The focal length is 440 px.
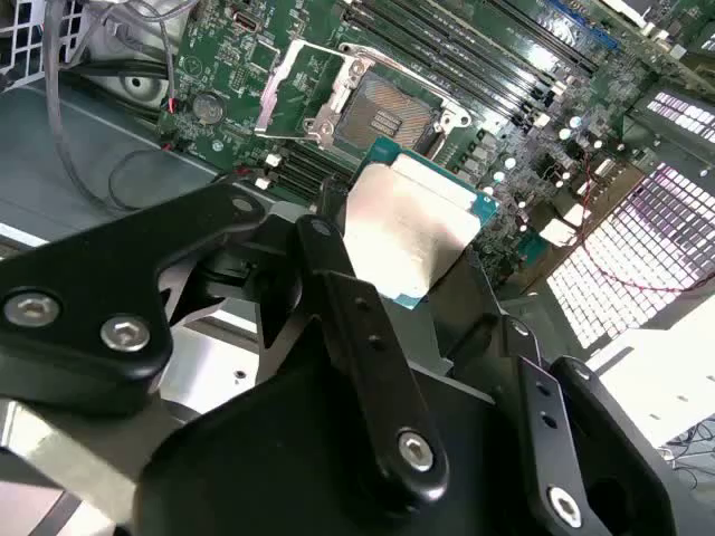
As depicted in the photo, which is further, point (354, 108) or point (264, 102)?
point (354, 108)

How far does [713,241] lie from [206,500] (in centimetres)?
28.1

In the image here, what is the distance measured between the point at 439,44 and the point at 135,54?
0.683ft

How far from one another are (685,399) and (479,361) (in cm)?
54.0

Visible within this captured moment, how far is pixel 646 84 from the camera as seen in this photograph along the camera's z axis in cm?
29.2

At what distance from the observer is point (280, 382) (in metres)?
0.073

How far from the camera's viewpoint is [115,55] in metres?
0.306

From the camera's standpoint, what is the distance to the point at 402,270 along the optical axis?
0.515 ft

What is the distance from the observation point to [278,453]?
2.42 inches

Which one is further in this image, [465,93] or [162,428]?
[465,93]

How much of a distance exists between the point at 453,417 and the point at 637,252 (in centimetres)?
25.1

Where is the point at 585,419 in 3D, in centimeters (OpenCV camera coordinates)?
(5.3, 3.6, 10.2)

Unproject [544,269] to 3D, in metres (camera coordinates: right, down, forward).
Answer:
(0.148, 0.003, 0.346)

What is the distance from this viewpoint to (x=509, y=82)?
29.2cm

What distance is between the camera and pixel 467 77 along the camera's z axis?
291 mm

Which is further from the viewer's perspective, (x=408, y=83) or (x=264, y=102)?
(x=408, y=83)

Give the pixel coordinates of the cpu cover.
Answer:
(293,82)

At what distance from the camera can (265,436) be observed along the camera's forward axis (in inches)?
2.48
